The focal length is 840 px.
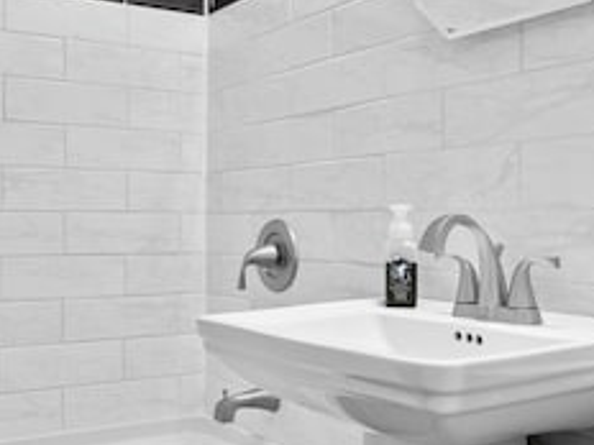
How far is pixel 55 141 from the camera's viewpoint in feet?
6.96

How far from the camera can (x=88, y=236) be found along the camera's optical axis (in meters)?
2.18

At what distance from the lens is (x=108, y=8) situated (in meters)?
2.20

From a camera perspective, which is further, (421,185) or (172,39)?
(172,39)

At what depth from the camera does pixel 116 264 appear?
2.23 m

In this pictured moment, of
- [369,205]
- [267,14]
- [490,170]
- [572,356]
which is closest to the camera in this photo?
[572,356]

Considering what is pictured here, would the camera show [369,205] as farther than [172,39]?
No

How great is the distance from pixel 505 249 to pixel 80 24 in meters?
1.28

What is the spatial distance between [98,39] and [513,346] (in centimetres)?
142

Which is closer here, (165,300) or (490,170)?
(490,170)

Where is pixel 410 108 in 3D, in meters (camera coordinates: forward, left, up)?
(1.69, -0.22, 0.23)

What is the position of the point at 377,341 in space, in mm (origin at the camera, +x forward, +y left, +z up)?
(1503, -134, -205)

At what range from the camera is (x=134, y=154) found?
2254mm

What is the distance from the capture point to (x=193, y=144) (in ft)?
7.77

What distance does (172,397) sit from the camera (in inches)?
92.6

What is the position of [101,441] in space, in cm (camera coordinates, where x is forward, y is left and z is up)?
(219, 52, -57)

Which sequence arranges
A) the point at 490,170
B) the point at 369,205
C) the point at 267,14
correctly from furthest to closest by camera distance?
the point at 267,14 > the point at 369,205 > the point at 490,170

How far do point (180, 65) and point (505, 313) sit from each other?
1.31 metres

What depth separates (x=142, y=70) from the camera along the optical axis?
2264 millimetres

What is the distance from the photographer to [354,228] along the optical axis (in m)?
1.84

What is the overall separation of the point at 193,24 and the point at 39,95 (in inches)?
20.3

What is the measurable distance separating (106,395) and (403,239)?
1.05 meters

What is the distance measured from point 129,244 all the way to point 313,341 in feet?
3.96
